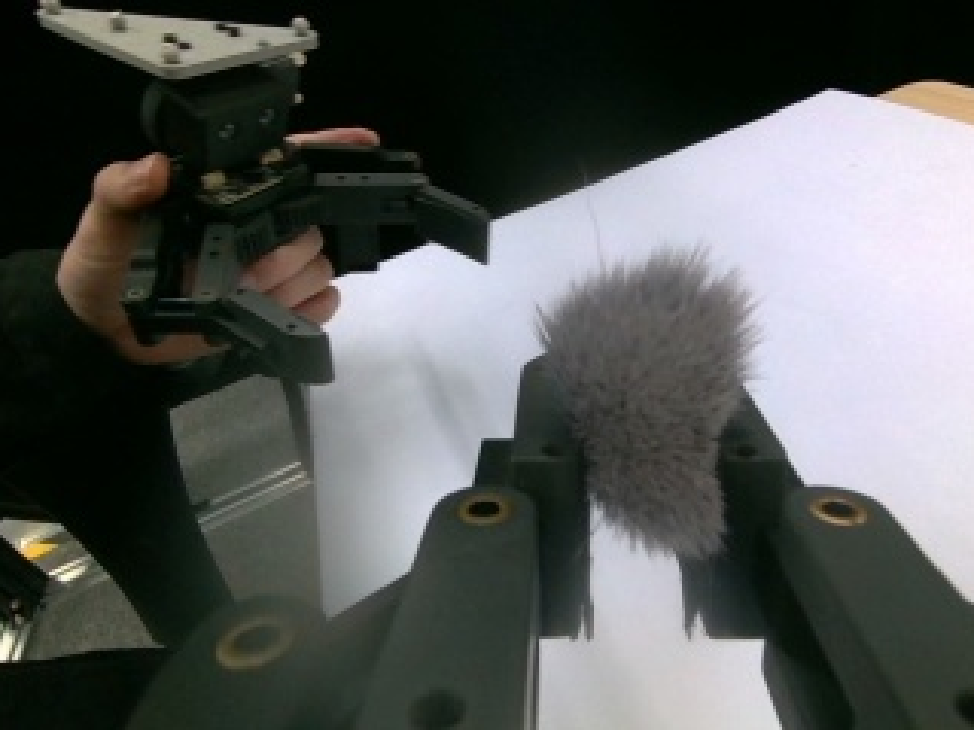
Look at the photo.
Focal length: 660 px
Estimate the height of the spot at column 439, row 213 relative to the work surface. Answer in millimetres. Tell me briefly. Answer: It's 114 mm up.
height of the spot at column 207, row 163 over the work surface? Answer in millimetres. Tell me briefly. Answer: Its height is 164 mm.
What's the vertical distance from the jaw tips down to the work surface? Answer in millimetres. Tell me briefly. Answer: The drop is 154 mm.
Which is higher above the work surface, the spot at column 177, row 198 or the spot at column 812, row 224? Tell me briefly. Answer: It's the spot at column 177, row 198.
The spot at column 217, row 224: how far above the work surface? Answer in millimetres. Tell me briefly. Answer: It's 145 mm up.
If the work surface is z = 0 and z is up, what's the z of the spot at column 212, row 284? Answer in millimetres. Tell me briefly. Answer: It's 140 mm up.
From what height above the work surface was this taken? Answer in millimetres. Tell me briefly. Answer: It's 229 mm up.
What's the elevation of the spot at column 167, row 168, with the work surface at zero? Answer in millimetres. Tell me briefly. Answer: It's 168 mm up.
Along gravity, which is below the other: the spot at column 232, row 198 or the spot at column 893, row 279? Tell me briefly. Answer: It's the spot at column 893, row 279.
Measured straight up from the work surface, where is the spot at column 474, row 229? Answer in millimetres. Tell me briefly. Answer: Its height is 108 mm.
